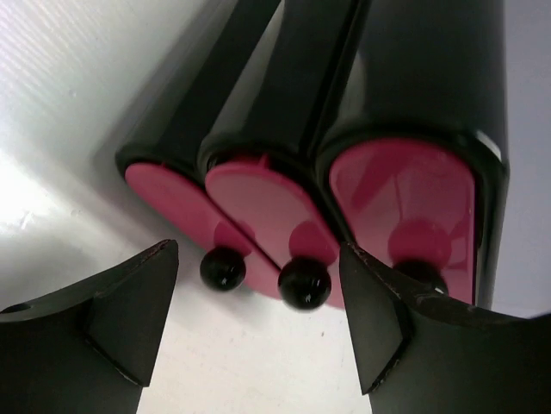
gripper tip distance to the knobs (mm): 49
